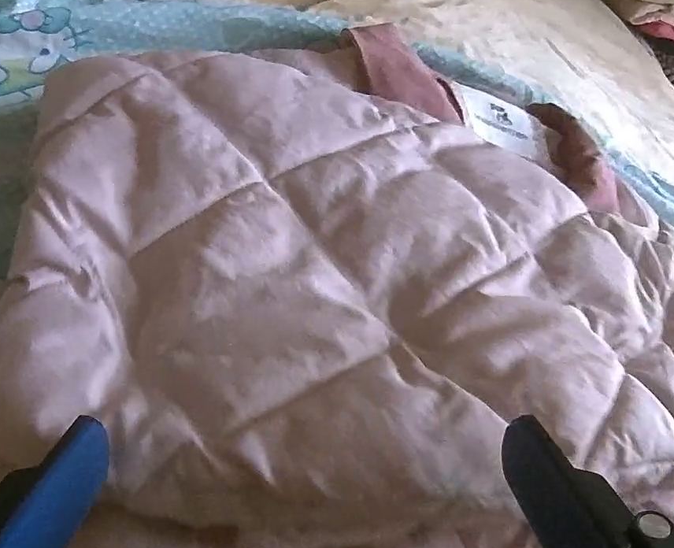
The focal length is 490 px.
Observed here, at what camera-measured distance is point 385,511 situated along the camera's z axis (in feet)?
0.384

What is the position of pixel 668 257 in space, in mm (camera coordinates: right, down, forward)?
(195, -11, 238)

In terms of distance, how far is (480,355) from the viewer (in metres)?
0.147

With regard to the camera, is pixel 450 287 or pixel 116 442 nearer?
pixel 116 442

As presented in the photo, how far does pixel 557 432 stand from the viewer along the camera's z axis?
0.135 meters

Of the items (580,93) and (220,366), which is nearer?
(220,366)

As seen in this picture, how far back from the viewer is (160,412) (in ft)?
0.386

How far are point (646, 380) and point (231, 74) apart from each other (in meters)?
0.216

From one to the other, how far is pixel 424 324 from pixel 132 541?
4.42 inches

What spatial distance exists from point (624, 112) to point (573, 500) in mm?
719

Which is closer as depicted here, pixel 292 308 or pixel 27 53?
pixel 292 308

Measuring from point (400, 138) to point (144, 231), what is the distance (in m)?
0.111

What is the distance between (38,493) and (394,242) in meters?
0.131

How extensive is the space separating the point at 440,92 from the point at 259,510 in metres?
0.263

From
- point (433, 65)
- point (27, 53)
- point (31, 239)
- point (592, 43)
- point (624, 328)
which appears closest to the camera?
point (31, 239)

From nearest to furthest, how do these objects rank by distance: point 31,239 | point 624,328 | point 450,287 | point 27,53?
point 31,239 < point 450,287 < point 624,328 < point 27,53

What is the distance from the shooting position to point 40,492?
0.230ft

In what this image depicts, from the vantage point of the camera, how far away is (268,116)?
17.9cm

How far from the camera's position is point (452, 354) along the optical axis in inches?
5.76

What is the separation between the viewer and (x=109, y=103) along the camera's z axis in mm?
165

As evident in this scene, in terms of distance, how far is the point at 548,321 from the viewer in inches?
6.39

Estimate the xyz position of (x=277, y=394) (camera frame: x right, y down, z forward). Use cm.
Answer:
(-1.6, 3.2, 12.6)

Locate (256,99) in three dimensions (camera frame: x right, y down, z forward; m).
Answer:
(-0.031, -0.069, 0.181)
